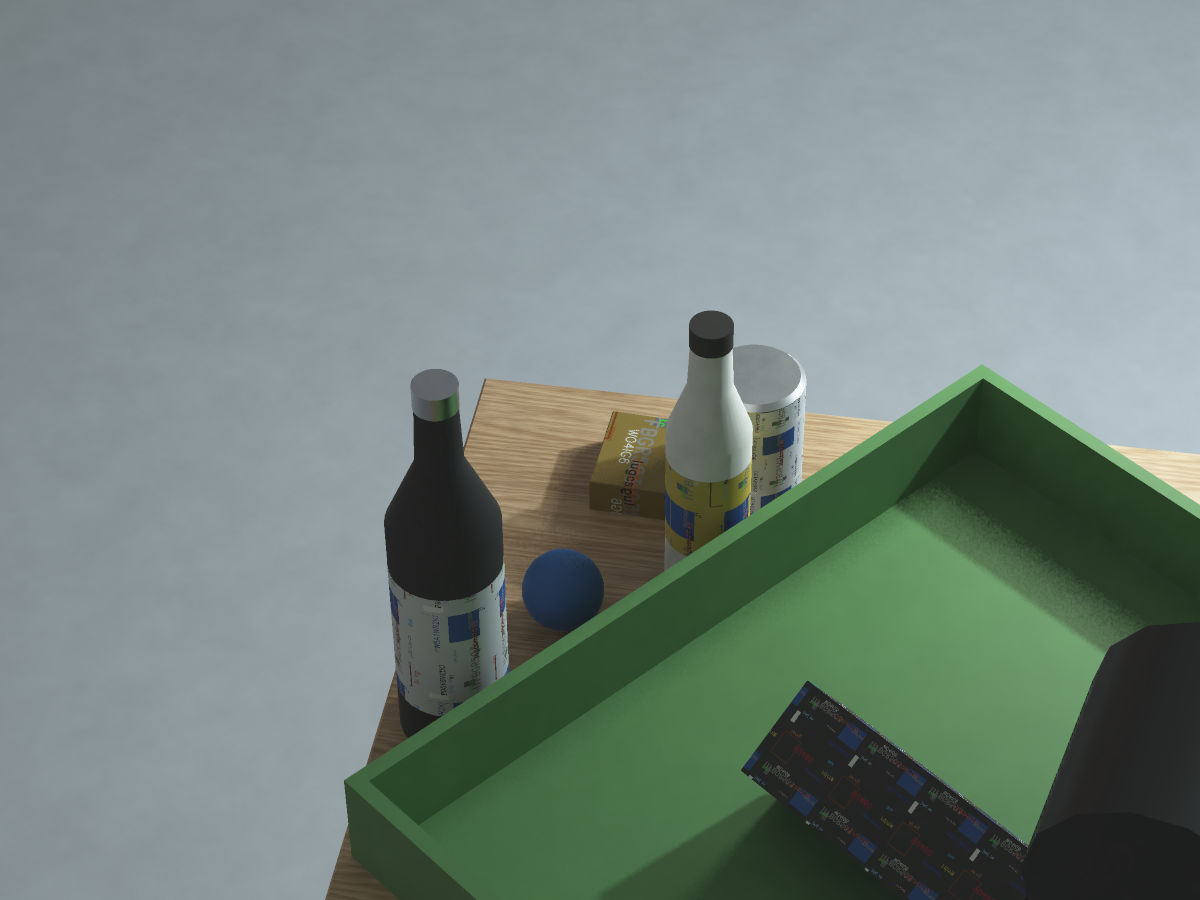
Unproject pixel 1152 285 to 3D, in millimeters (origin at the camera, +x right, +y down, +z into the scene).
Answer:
(631, -188, 3312)

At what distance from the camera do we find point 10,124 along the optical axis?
11.690ft

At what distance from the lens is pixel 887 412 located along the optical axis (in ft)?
10.35

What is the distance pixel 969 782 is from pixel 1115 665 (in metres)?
0.68

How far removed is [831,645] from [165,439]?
1.28m

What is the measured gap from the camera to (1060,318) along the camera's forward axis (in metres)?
3.27

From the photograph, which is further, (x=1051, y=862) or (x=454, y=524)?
(x=454, y=524)

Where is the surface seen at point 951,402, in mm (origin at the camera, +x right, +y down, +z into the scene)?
(256, -35, 2117)

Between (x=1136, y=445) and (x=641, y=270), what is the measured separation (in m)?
0.61

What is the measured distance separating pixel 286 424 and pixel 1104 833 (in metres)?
2.04

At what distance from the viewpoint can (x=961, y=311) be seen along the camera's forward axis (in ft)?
10.77

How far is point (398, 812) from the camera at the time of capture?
1.83 metres

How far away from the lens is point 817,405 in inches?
124.61

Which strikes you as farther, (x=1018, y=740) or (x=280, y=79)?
(x=280, y=79)

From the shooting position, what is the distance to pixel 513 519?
2.13 metres

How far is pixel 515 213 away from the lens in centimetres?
342.2

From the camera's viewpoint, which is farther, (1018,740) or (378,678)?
(378,678)
